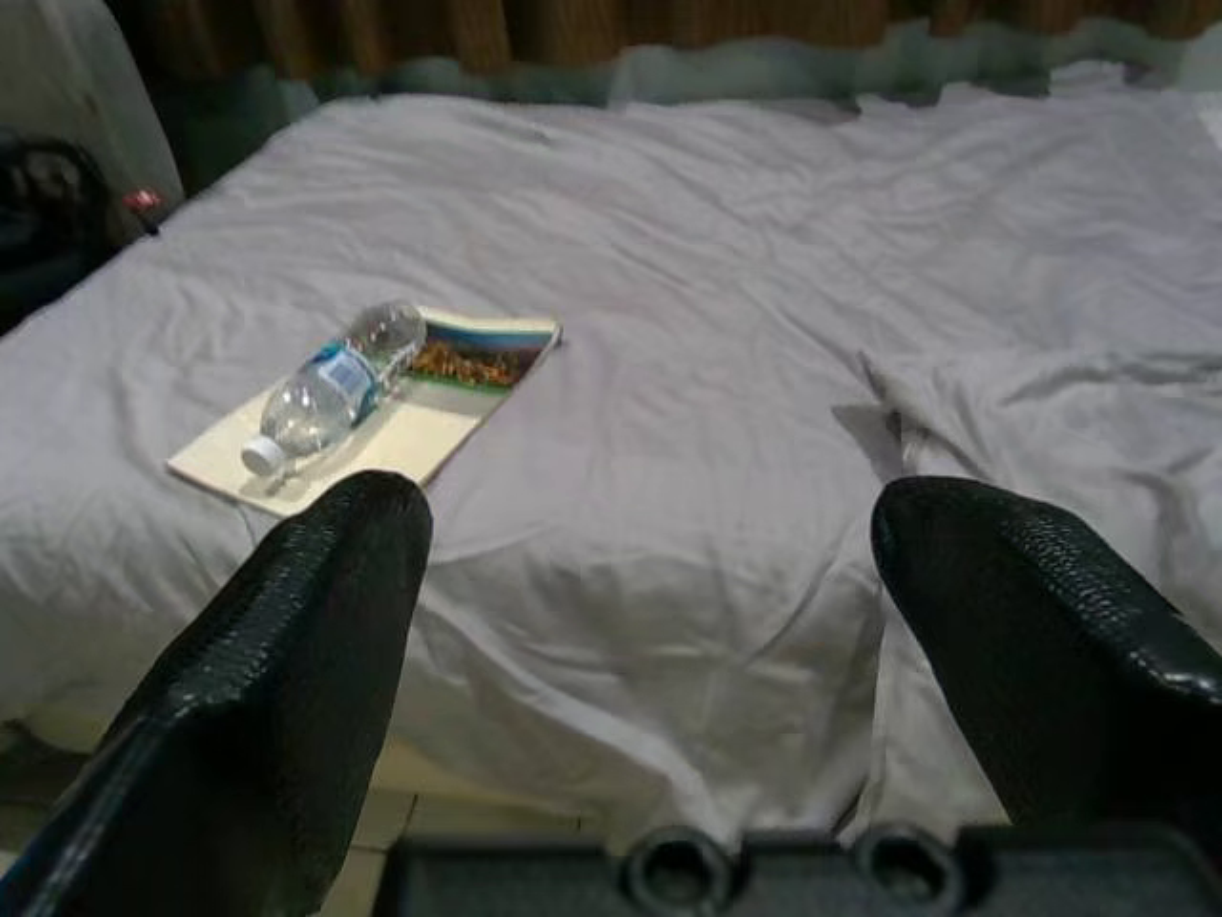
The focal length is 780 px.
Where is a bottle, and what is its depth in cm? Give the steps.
Position in the image: (333, 392)
Edges: (307, 362), (359, 420)
Span in pixels = sqrt((359 - 307)^2 + (420 - 362)^2) = 78 px
Real span ≈ 5.7 cm
Distance from the camera = focal length * real span / span in pixels = 780 * 5.7 / 78 = 57.0 cm
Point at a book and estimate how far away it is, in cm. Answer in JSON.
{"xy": [472, 362], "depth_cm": 65.9}
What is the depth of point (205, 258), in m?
0.865
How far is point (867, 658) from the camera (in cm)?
48.3
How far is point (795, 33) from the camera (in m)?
1.056
